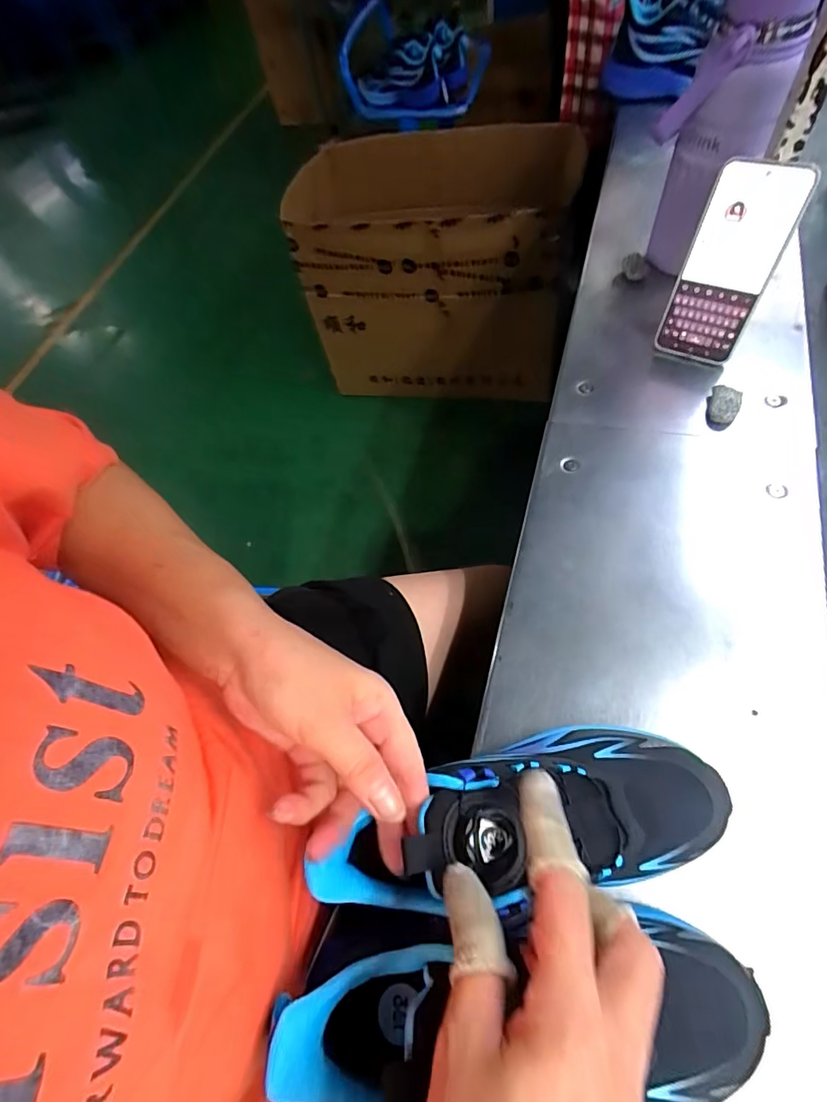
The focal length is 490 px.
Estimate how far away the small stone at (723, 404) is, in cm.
46.9
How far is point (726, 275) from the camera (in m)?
0.450
